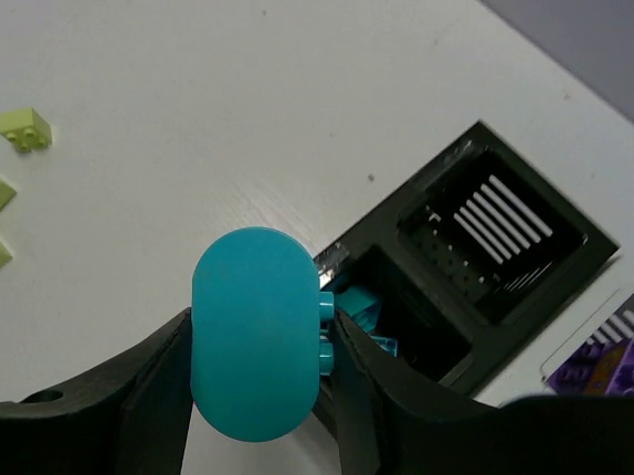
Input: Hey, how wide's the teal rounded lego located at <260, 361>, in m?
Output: about 0.038 meters
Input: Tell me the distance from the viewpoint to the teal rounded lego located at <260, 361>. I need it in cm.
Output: about 12.9 centimeters
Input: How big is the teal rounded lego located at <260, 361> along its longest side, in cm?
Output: about 6.4 centimeters
